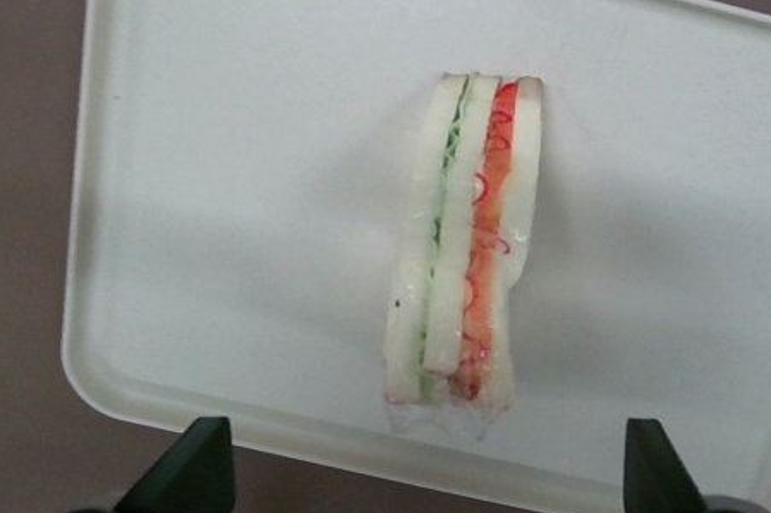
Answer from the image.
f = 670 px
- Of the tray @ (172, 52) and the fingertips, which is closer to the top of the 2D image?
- The tray @ (172, 52)
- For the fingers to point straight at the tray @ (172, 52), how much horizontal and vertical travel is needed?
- Left 12.9 centimetres, up 10.2 centimetres
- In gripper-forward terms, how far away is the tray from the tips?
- 16.0 centimetres
